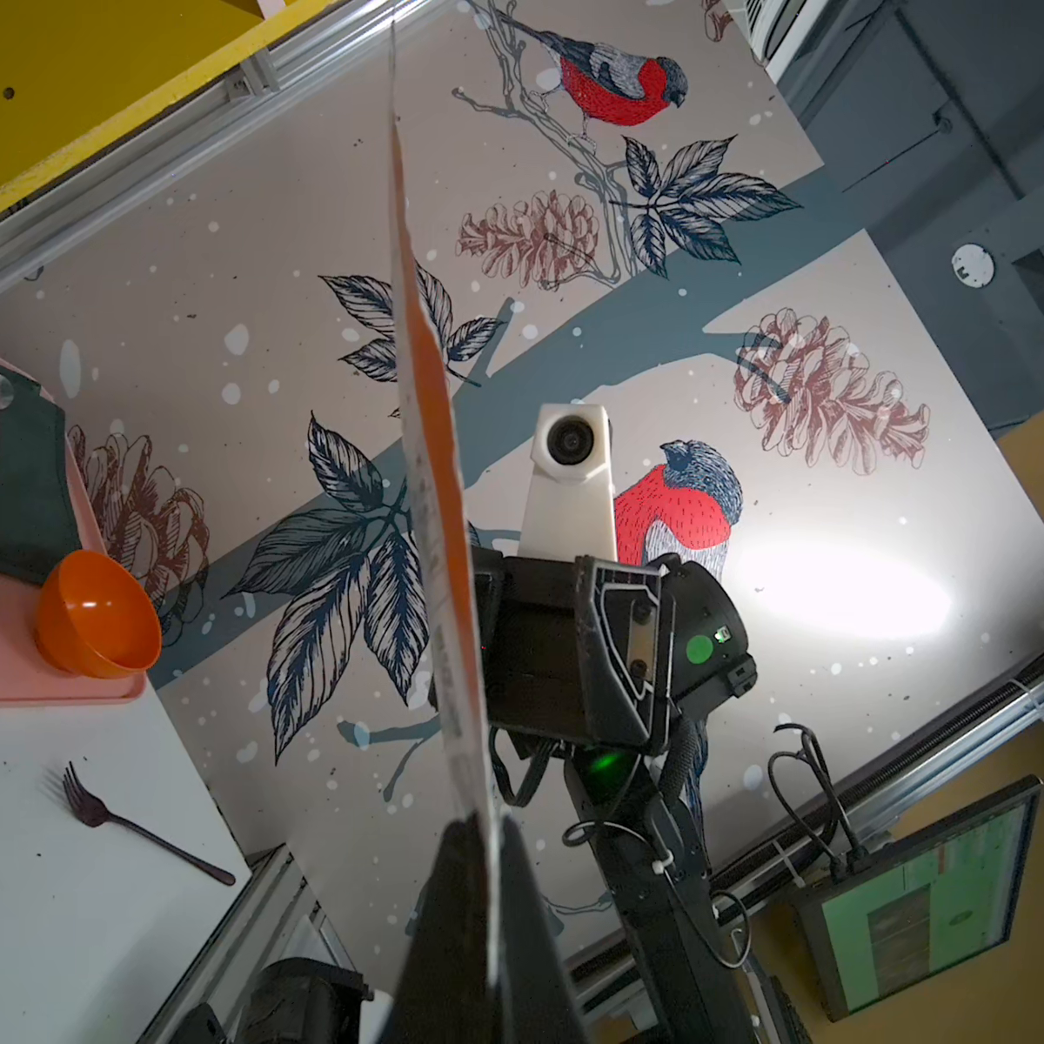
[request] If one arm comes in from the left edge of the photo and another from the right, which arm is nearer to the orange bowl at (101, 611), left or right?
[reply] Left.
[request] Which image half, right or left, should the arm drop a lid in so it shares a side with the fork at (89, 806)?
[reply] Left.
